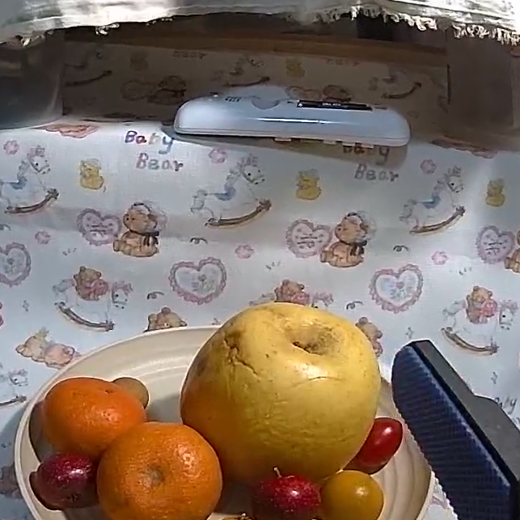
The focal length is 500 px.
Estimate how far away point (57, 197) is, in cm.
30.9
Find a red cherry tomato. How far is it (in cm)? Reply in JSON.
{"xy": [381, 443], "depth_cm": 20.5}
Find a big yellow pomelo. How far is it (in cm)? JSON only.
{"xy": [281, 391], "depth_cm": 17.9}
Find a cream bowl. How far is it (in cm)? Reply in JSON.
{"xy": [416, 487], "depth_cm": 17.6}
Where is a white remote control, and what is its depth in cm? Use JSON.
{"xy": [291, 123], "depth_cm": 27.7}
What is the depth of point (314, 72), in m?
0.400
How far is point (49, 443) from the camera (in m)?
0.206
